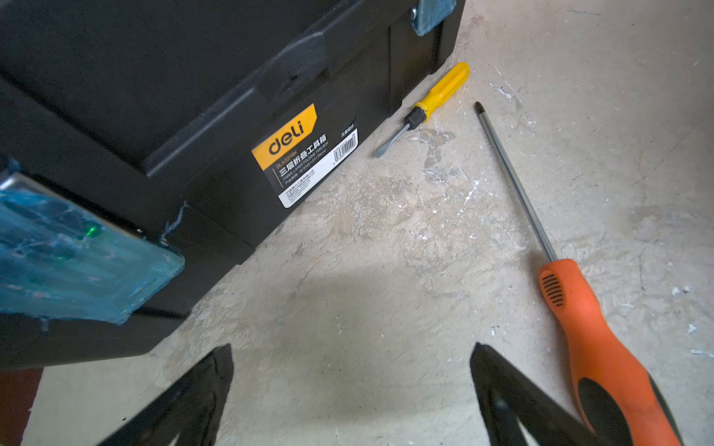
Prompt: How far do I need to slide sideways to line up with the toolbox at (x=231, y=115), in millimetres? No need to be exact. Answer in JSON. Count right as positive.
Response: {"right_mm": -58}

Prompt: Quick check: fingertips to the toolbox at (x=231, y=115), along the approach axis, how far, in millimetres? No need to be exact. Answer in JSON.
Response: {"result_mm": 63}

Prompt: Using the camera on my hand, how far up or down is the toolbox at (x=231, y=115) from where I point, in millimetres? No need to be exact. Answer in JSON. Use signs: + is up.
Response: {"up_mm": 76}

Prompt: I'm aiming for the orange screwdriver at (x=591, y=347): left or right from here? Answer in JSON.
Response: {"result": "right"}

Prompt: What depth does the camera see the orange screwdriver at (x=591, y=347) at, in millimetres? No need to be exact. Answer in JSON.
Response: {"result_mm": 132}

